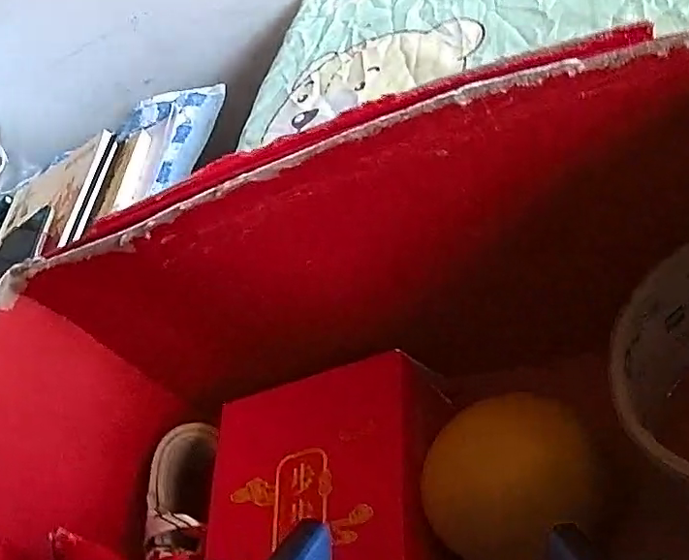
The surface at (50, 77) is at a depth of 734 mm.
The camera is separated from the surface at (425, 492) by 214 mm.
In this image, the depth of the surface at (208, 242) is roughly 235 mm.
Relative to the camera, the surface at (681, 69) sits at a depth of 157 mm.
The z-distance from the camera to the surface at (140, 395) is 314 mm.
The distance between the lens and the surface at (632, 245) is 210 mm.
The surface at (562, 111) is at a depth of 176 mm.
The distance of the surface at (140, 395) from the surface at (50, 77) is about 555 mm.
